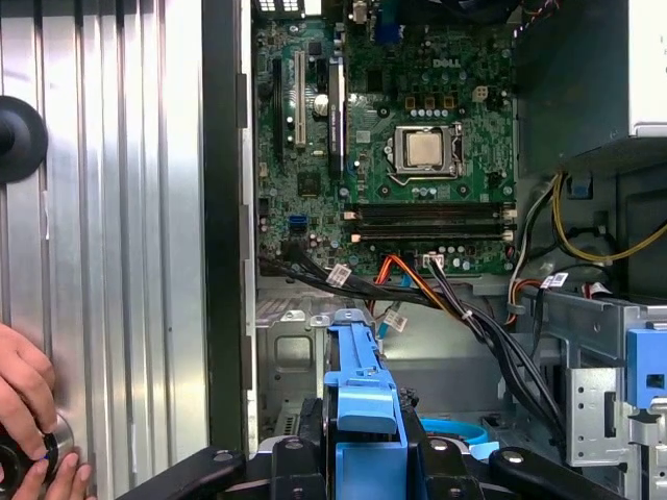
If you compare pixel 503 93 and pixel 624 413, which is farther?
pixel 503 93

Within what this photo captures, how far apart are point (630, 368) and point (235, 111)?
0.28 metres

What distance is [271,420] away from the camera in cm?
39.7

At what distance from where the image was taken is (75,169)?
15.81 inches

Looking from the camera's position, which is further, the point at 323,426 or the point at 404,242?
the point at 404,242

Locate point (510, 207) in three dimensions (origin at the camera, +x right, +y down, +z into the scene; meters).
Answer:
(0.164, -0.044, 0.382)

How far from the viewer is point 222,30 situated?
0.23 m

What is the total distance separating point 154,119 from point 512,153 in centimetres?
34.8

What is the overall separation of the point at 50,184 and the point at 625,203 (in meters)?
0.56

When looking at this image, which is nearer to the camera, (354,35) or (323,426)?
(323,426)

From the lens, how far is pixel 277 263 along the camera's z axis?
35.0 centimetres

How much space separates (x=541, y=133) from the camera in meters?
0.36

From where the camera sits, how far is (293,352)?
0.40 metres

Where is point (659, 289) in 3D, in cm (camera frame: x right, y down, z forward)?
(28.0, 2.9, 35.1)

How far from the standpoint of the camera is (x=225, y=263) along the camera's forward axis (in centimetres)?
23.2

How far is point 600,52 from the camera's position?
0.28 metres

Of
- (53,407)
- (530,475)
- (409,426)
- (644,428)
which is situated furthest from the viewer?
(53,407)

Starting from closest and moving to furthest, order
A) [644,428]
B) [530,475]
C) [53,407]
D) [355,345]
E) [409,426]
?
1. [530,475]
2. [409,426]
3. [355,345]
4. [644,428]
5. [53,407]

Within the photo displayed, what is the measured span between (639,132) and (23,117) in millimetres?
511

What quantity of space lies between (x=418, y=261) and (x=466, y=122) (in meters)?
0.14

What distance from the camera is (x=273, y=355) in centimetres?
40.3

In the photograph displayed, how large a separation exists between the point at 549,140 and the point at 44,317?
49.9cm

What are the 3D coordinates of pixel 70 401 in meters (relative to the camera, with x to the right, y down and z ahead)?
(-0.262, 0.146, 0.406)
